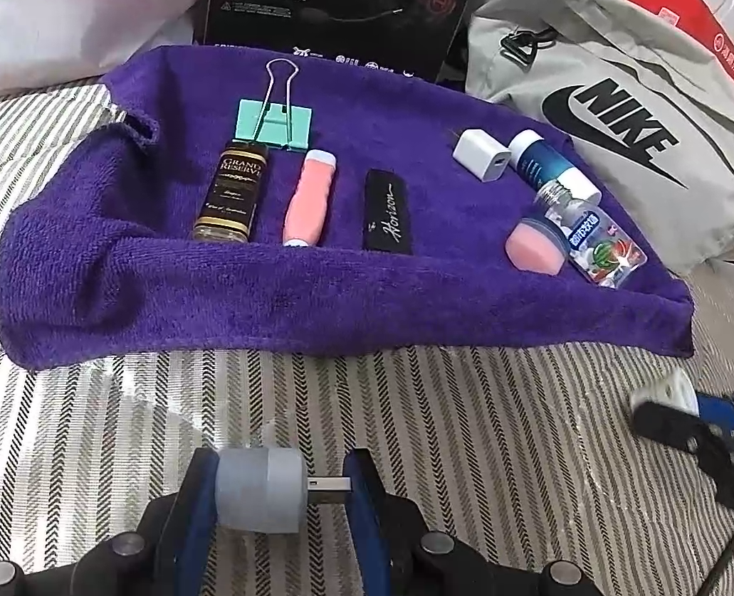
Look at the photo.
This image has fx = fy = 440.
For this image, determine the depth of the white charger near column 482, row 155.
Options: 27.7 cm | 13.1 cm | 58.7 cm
27.7 cm
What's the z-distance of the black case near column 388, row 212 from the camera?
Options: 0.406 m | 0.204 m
0.204 m
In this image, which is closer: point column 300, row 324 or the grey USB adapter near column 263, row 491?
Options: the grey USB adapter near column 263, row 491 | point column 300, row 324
the grey USB adapter near column 263, row 491
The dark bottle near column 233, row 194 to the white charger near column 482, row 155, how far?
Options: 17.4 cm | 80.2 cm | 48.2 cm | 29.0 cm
17.4 cm
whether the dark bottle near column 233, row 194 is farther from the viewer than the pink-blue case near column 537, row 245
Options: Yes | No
No
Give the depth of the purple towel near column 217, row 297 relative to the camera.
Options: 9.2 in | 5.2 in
5.2 in
